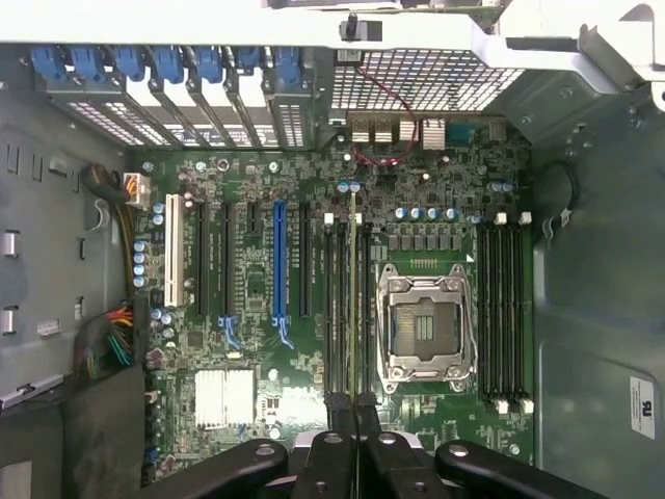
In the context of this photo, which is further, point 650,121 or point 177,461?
point 177,461

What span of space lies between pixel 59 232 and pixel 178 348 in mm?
126

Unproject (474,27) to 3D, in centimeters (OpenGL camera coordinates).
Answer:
(6.6, 10.5, -18.8)

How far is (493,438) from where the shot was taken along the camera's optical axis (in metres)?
0.330

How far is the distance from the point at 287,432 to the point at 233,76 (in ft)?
0.851

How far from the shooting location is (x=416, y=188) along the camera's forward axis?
334 mm

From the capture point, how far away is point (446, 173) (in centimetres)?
33.6

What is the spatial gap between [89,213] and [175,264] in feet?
0.221

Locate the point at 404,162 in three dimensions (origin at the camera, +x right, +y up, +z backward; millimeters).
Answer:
(60, 75, -334)

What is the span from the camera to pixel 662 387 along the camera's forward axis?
210 mm

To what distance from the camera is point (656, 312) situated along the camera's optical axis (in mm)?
211

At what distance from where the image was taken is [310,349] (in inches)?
12.83

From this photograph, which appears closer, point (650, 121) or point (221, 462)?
point (221, 462)

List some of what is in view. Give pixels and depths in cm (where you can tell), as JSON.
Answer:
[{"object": "ram", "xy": [353, 303]}, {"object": "silver processor socket", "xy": [422, 329], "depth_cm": 32.7}]

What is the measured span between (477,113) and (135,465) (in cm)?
35.2

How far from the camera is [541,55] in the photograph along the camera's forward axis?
0.202 meters

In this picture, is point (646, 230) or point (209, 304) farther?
point (209, 304)

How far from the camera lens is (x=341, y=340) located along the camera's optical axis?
326mm
